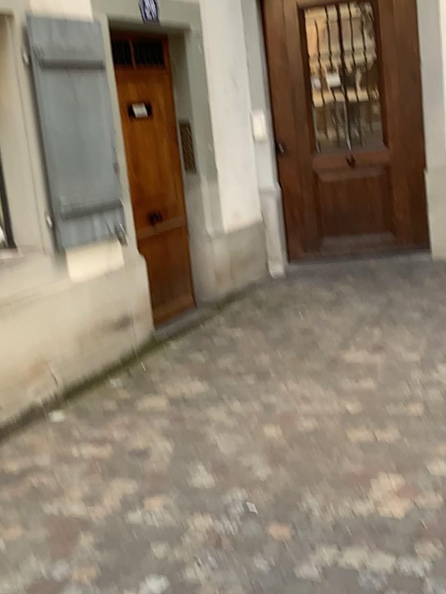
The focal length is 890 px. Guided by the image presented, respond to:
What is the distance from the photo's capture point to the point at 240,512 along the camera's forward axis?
3150 millimetres

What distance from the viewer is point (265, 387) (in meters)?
4.40

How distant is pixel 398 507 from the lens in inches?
119

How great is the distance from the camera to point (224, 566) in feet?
9.26

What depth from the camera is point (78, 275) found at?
4807 millimetres

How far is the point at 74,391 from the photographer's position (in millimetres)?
4765

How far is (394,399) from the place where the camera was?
3.98 m

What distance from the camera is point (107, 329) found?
4.98m

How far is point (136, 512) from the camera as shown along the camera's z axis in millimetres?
3259
